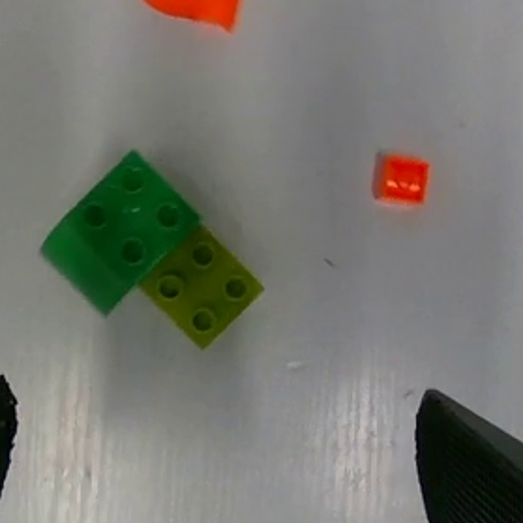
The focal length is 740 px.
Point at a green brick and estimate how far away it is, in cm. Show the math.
Pixel: (111, 240)
Edge pixels: (71, 280), (168, 184)
Apparent span = sqrt((168 - 71)^2 + (280 - 184)^2) = 136 px
Actual span: about 4.6 cm
Distance from the camera = focal length * actual span / apparent span = 740 * 4.6 / 136 = 25.0 cm
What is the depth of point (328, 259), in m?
0.278
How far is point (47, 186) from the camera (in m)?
0.271
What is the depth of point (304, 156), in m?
0.276
